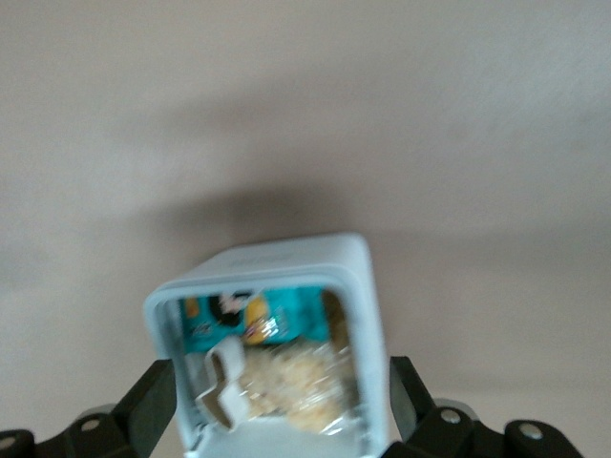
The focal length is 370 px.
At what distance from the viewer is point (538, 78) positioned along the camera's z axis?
27.2 centimetres

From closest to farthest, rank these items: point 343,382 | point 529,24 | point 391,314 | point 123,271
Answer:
1. point 343,382
2. point 529,24
3. point 391,314
4. point 123,271

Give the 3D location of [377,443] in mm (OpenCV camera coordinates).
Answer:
(45, 138, 238)

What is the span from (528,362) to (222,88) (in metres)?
0.363

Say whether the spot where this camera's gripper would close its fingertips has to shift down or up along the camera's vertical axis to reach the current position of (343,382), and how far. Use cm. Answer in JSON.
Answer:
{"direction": "down", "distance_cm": 4.0}

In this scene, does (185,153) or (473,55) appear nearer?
(473,55)

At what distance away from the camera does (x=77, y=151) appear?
1.256 ft

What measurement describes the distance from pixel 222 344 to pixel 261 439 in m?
0.083

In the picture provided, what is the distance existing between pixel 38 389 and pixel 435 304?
0.506 meters

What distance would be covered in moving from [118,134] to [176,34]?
11.2cm

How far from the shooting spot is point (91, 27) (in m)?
0.350

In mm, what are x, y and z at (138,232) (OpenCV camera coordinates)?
(-177, 2, 386)

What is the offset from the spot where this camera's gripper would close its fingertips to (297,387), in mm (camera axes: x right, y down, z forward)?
(4, 46, 83)

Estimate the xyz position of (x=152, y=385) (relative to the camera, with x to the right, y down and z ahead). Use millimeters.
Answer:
(-54, 53, 127)

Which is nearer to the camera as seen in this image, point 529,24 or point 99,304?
point 529,24

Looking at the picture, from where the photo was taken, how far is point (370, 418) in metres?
0.233

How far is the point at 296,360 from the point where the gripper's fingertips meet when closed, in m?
0.086

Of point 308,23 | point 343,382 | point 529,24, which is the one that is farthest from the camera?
point 308,23

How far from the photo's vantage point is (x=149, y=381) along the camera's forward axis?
12.9 centimetres

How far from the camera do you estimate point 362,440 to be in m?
0.247

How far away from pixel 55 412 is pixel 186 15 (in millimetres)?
505

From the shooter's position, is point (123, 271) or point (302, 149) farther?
point (123, 271)

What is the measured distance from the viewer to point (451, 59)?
283mm

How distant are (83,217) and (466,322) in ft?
1.320

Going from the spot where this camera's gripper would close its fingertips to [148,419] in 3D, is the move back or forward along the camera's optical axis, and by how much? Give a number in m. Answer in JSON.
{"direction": "back", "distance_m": 0.041}

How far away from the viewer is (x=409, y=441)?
0.296ft

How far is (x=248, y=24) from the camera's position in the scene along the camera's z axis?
1.031 ft
